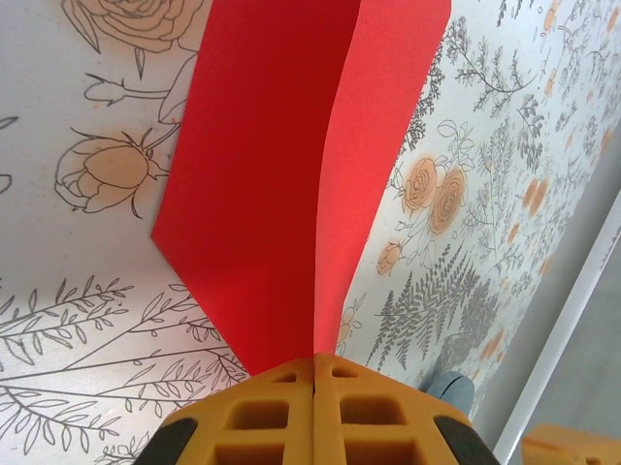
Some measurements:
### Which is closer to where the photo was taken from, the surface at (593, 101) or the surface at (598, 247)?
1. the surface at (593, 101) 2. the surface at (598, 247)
1

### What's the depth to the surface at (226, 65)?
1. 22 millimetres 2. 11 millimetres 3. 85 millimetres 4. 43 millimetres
3

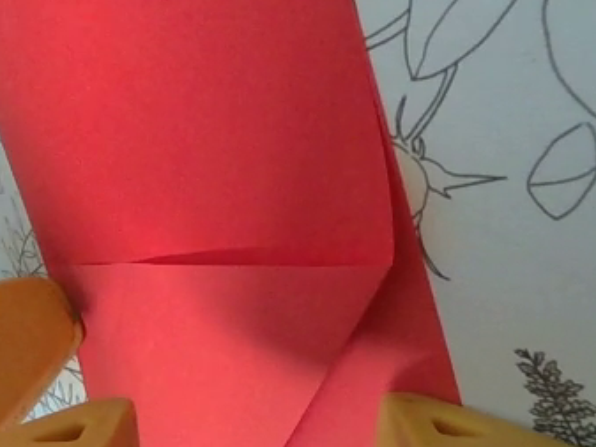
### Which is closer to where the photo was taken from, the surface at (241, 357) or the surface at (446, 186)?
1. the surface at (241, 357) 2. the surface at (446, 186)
2

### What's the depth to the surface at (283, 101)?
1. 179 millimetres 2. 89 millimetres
2

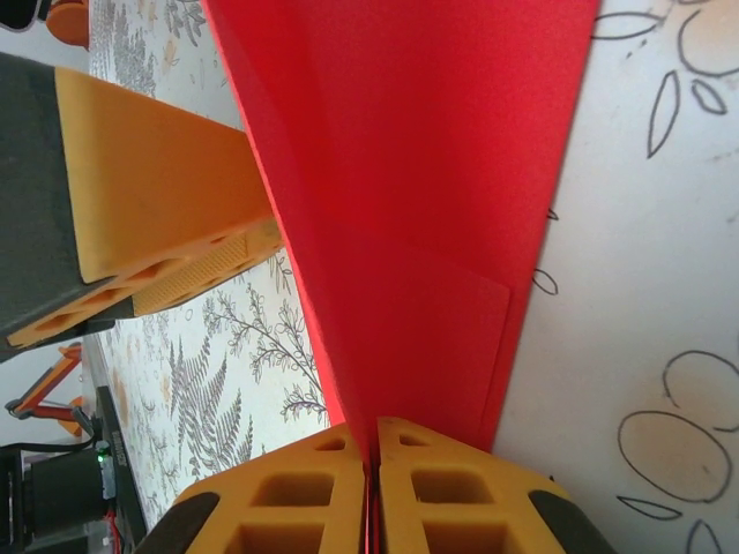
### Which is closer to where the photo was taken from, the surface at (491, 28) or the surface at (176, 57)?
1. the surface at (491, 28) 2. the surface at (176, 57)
1

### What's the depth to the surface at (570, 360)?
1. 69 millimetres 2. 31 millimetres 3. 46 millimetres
1

